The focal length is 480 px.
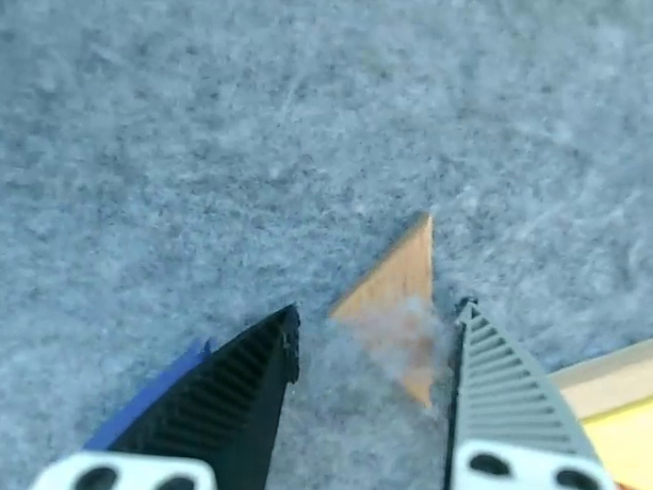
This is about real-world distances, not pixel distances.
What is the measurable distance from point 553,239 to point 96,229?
0.110 m

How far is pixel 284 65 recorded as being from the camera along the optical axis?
11.0 cm

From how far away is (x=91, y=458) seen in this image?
7.4 centimetres

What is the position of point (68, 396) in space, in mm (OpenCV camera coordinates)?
(-66, 39, 122)

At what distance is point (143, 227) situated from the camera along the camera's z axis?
0.378 feet

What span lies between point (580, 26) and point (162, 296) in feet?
0.380

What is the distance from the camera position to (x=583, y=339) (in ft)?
0.400

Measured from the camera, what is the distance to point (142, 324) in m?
0.119

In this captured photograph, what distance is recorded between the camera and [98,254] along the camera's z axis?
0.381 ft

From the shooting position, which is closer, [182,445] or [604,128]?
[182,445]

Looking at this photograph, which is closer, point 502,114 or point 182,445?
point 182,445

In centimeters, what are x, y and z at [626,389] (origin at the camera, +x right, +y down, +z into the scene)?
(7.2, 3.5, 11.6)

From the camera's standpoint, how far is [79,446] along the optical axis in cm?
12.4

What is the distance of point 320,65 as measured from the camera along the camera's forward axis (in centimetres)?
11.0

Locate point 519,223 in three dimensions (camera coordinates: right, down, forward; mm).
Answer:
(47, -5, 117)

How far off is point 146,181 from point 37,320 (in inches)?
1.75

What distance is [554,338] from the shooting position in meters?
0.122

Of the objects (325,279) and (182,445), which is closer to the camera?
(182,445)

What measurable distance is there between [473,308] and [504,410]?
32 mm

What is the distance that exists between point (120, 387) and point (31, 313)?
2.8cm

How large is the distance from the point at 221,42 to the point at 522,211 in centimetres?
8.0
